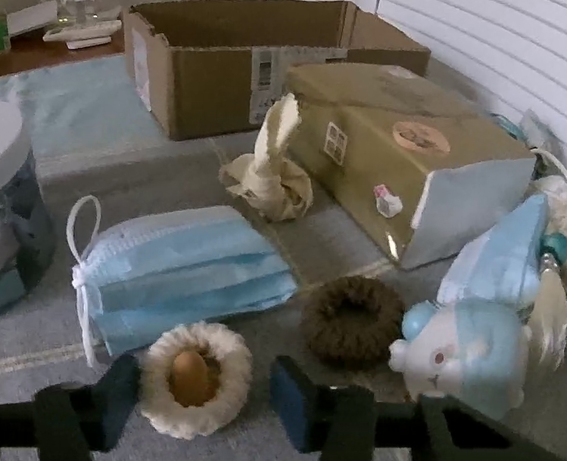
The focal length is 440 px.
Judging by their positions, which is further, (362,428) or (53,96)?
(53,96)

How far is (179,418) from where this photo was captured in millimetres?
135

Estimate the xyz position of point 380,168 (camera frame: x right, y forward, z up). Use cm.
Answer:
(4.8, 21.2, 3.0)

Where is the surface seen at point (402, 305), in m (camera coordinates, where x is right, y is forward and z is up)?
(0.052, 0.185, -0.031)

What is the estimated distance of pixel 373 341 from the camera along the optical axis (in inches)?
6.63

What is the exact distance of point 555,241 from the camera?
0.185m

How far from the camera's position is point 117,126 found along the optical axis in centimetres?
30.7

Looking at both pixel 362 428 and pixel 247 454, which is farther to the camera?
pixel 247 454

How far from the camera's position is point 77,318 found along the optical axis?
0.572 ft

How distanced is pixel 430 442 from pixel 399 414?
21 mm

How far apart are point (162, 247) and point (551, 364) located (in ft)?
0.546

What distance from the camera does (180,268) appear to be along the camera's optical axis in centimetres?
16.8

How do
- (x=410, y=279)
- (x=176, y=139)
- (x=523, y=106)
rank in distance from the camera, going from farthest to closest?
(x=523, y=106)
(x=176, y=139)
(x=410, y=279)

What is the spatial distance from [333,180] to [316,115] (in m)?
0.039

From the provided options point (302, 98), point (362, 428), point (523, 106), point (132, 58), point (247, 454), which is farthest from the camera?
point (523, 106)

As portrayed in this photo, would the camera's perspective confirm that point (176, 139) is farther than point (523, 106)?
No

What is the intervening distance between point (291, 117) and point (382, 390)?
0.126 meters

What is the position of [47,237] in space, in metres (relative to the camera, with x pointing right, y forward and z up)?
(-0.113, 0.192, -0.002)

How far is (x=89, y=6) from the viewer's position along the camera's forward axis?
26.49 inches

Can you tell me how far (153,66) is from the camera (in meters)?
0.281

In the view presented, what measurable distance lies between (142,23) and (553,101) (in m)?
0.377

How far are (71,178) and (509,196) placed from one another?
0.850ft

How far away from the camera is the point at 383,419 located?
3.68 inches
